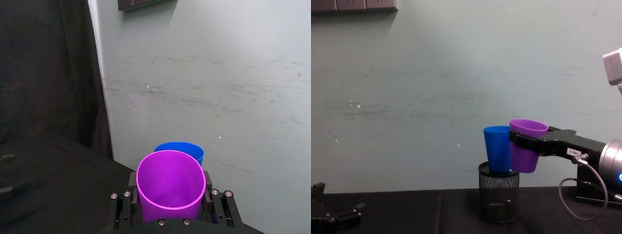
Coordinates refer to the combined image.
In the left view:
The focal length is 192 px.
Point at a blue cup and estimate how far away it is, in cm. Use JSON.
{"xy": [187, 148], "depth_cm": 27.4}
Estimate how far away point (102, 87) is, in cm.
100.3
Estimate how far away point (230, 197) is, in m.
0.137
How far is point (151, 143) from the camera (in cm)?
86.8
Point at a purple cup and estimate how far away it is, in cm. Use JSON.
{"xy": [170, 188], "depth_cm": 17.3}
